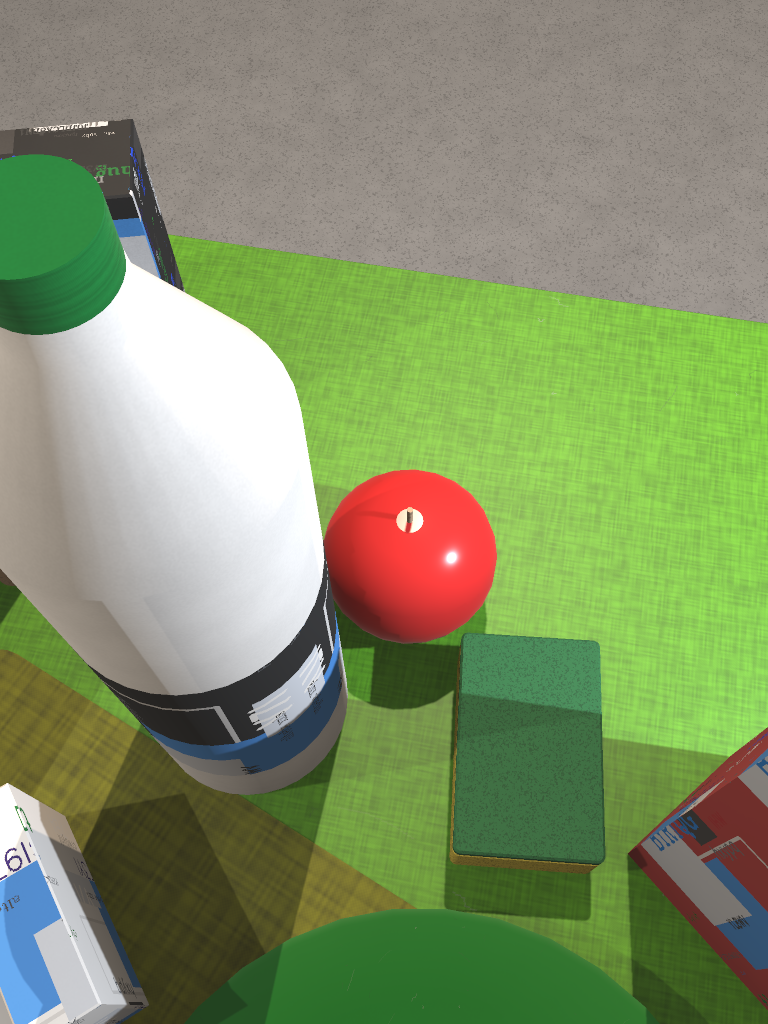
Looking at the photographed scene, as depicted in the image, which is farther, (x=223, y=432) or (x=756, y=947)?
(x=756, y=947)

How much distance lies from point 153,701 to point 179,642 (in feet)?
0.187

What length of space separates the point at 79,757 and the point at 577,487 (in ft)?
0.893

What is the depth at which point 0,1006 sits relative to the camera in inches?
15.46

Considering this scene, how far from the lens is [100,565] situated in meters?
0.224

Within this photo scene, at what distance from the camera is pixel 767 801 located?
0.914 ft

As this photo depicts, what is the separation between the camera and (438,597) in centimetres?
41.6

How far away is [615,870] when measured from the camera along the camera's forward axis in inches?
16.63

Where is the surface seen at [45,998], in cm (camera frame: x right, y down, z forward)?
(-11.5, 16.6, 33.8)

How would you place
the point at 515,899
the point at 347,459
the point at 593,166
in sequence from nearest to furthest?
the point at 515,899 < the point at 347,459 < the point at 593,166

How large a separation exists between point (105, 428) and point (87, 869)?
284 millimetres

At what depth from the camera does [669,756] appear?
44.4 centimetres

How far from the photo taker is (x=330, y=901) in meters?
0.418

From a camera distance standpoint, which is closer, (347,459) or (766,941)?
(766,941)

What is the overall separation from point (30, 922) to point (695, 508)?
0.350 metres

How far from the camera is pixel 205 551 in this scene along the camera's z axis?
9.06 inches

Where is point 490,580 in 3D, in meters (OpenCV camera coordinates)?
(0.047, 0.030, 0.436)
